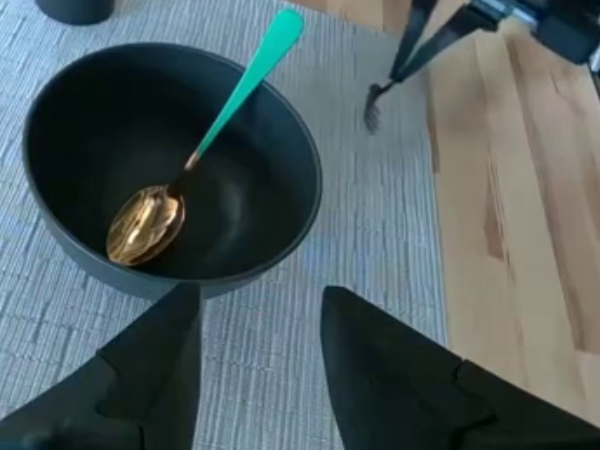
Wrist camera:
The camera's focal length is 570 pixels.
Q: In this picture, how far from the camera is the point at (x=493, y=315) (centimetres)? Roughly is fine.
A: 40 centimetres.
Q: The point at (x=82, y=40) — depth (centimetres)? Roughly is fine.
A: 40 centimetres.
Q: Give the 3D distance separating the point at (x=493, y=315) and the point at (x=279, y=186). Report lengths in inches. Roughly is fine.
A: 7 inches.
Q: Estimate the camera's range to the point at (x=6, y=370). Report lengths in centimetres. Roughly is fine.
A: 27 centimetres.
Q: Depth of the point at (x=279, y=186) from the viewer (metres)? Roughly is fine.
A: 0.33 metres.
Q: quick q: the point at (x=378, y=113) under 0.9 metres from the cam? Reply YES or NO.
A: YES.
